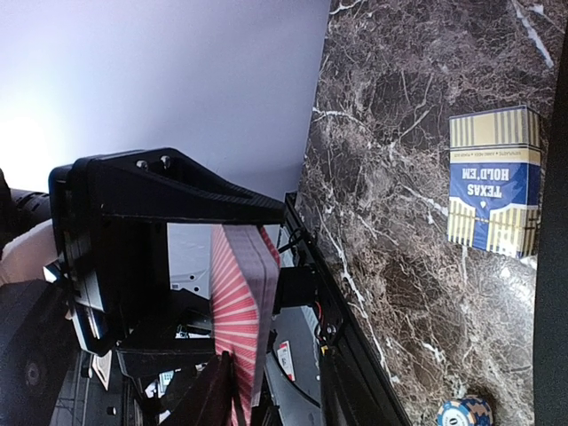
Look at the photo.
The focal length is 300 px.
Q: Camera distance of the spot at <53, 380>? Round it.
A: 0.07 m
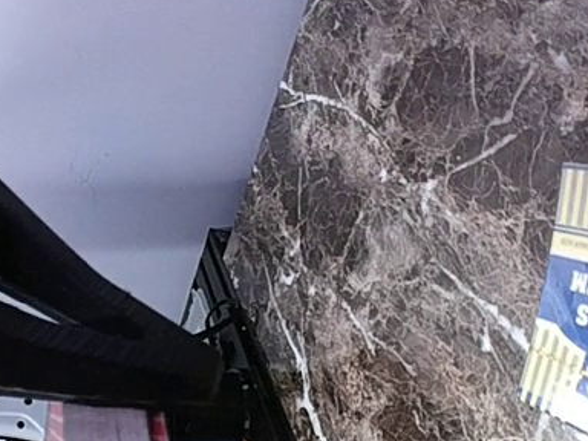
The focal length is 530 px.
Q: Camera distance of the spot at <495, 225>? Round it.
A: 0.23 m
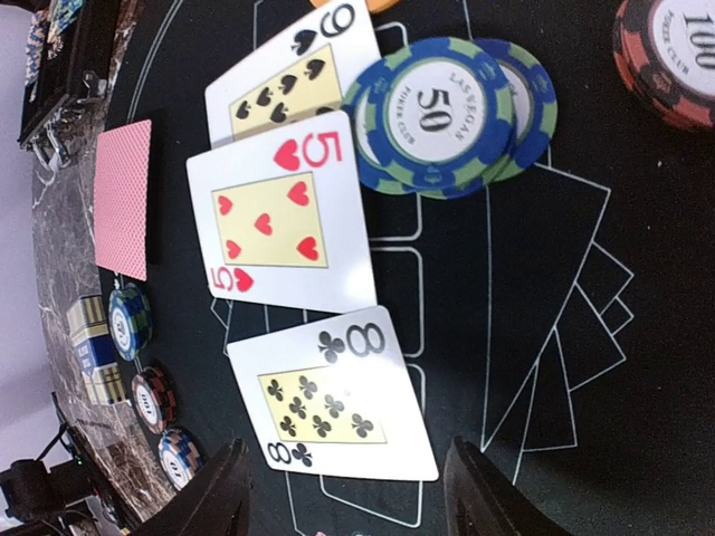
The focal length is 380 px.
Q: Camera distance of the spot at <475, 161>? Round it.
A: 0.08 m
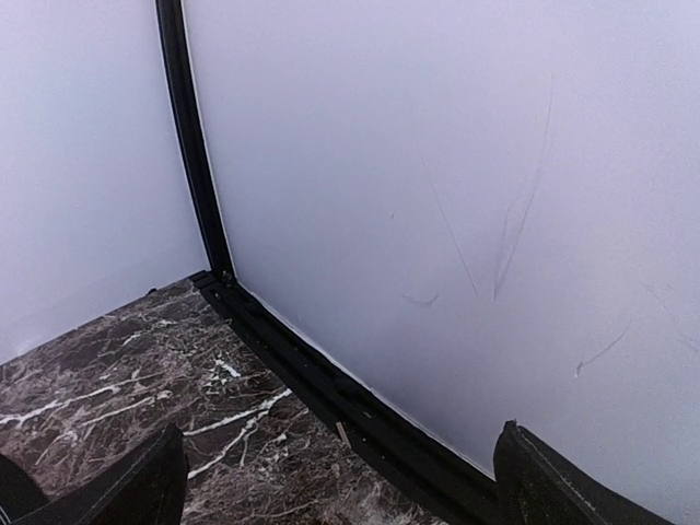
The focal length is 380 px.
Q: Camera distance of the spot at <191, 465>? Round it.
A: 0.26 m
